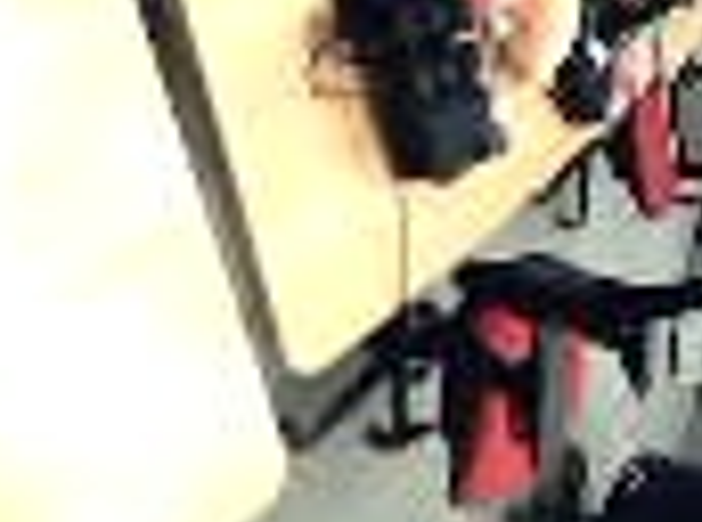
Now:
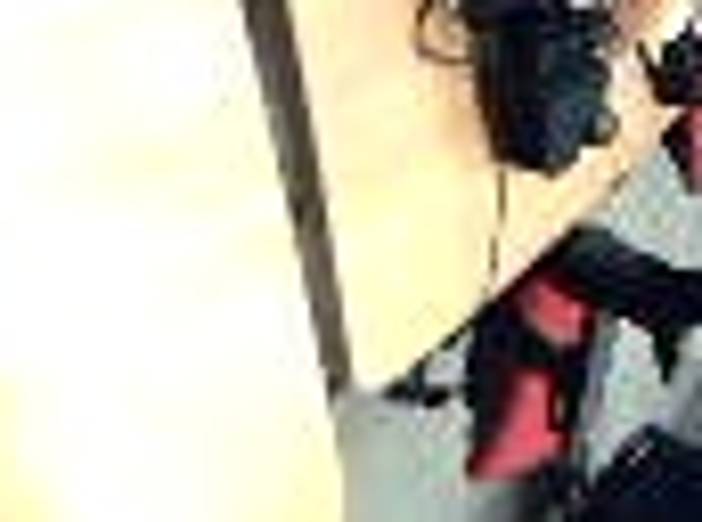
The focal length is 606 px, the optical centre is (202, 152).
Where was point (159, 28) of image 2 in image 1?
[92, 74]
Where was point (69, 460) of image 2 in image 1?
[42, 400]
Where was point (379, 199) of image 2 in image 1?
[292, 211]
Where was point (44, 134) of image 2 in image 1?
[15, 148]
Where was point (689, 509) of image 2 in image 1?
[693, 520]
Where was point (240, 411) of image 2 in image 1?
[179, 369]
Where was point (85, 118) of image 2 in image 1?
[43, 137]
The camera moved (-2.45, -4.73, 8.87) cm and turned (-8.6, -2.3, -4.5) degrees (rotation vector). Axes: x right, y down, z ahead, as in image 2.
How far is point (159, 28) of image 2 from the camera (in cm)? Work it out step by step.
Match in image 1: (92, 74)
Lens distortion: small
Without the rotation = (92, 74) rotated by (8.6, 2.3, 4.5) degrees = (124, -28)
Disparity in y = -28 - 28 = -56 px
Pixels from centre = -28 - 152 = -180 px
Depth = (focal length * move down - pixels from centre * move ahead) / disparity = (606 * (-4.73) - (-180) * 8.87) / (-56) = (-2866.38 - (-1596.6)) / (-56) = -1269.78 / (-56) = 22.7 cm
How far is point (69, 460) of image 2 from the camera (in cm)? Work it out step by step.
Match in image 1: (42, 400)
Lens distortion: too large to triangulate
Estimated depth ~ 22.3 cm
